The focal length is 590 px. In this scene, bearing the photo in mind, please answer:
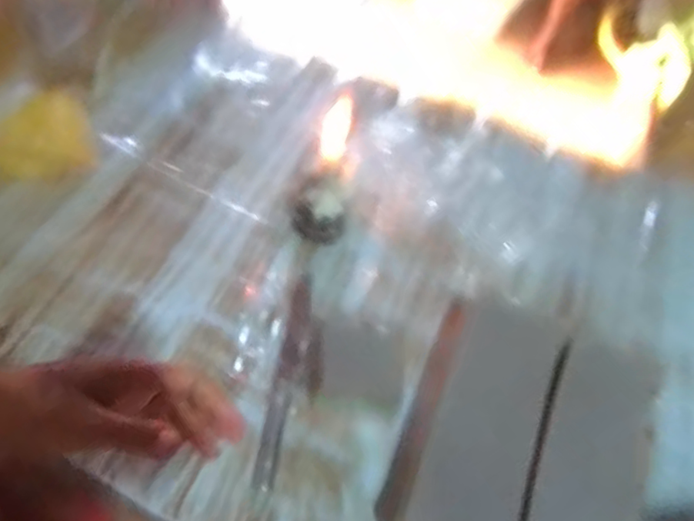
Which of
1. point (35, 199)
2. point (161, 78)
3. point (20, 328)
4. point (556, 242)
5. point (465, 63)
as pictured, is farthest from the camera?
point (465, 63)

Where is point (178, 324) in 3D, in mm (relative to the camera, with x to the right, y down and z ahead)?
(-156, 59, 528)

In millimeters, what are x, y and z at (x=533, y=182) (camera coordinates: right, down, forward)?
(209, -90, 699)

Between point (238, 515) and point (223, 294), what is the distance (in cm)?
20.0

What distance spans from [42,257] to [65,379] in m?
0.275

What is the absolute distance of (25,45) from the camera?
2.300ft

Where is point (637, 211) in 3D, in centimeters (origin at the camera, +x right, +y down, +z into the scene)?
(32.4, -5.6, 71.2)

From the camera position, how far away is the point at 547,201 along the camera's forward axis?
68.8cm

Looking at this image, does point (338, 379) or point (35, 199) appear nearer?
point (338, 379)

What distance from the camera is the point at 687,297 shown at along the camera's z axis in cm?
64.1

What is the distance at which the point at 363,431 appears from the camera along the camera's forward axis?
19.77 inches

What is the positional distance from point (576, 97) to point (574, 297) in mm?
1521

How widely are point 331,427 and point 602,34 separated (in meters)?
1.863

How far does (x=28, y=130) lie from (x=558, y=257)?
0.576 metres

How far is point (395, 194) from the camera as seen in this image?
638 mm

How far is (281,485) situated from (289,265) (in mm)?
213

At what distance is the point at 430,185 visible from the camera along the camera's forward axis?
2.108ft

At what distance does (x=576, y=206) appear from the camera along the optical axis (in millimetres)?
696

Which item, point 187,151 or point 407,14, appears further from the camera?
point 407,14

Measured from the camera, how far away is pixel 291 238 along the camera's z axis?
61.1cm

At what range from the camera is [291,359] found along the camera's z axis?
522 mm

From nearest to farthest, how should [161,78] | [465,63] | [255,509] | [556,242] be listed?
1. [255,509]
2. [556,242]
3. [161,78]
4. [465,63]
